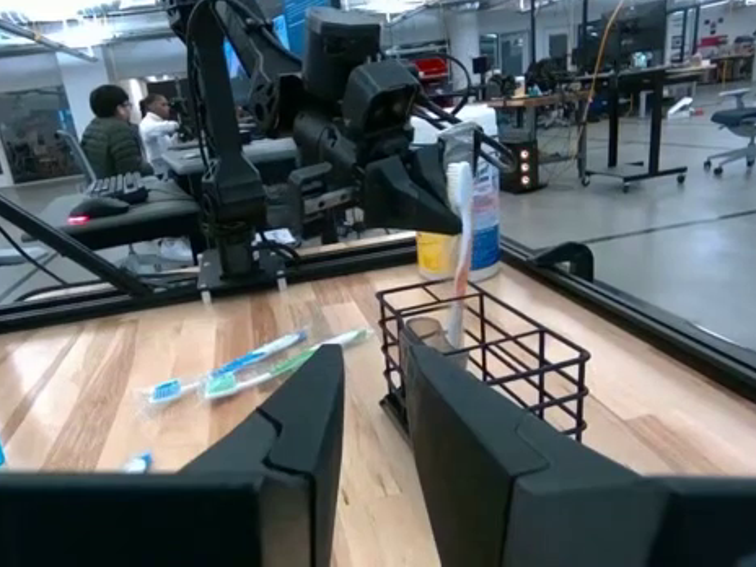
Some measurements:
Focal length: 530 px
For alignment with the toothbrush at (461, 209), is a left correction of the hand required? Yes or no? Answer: no
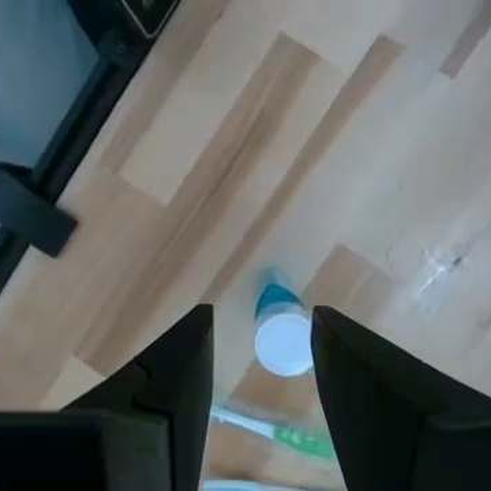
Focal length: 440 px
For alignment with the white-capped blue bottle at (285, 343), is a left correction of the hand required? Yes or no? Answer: no
